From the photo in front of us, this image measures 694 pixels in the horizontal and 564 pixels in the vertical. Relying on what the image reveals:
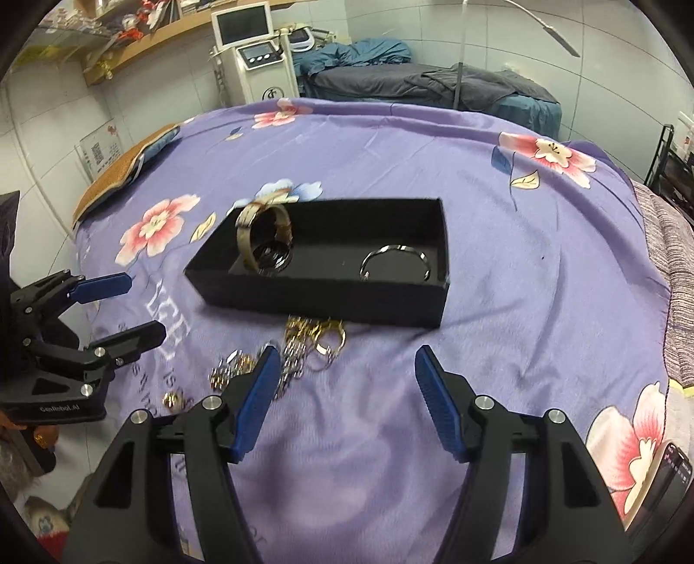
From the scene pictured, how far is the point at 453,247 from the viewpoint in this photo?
21.0 centimetres

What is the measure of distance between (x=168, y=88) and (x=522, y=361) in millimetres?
2142

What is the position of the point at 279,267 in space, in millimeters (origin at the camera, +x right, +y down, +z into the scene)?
(-58, -12, 227)

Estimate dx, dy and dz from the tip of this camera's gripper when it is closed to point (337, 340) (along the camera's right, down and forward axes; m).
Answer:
(-0.007, 0.002, 0.043)

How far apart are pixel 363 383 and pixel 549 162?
1.275 feet

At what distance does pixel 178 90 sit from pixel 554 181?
206.9 cm

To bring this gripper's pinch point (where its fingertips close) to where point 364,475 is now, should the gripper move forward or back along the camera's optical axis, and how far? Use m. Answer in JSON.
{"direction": "back", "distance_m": 0.020}

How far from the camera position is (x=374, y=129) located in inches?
17.11

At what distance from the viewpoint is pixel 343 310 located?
0.172 meters

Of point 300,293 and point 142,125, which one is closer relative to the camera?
point 300,293

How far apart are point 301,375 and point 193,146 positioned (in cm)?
68.2

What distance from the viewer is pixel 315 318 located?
186 mm

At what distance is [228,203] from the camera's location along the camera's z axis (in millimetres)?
334

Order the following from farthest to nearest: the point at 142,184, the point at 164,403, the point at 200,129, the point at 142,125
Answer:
the point at 142,125
the point at 200,129
the point at 142,184
the point at 164,403

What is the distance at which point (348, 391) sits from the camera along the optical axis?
146mm

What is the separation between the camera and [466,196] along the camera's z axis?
0.257 metres

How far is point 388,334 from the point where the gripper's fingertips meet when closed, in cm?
4.7

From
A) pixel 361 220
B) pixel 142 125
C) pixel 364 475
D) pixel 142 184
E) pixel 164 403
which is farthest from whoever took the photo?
pixel 142 125

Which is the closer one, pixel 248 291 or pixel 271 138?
pixel 248 291

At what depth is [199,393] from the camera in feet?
0.530

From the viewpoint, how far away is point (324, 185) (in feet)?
1.066

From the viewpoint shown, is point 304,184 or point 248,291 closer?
point 248,291

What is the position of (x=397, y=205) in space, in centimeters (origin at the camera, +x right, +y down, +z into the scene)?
(4.1, -6.1, 20.7)

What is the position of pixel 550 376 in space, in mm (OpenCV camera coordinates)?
(120, 56, 115)

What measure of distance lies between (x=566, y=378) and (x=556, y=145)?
1.166ft

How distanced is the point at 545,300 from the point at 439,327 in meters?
0.084

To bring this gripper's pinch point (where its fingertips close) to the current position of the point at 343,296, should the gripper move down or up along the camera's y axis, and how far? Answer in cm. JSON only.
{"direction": "up", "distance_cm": 2.7}
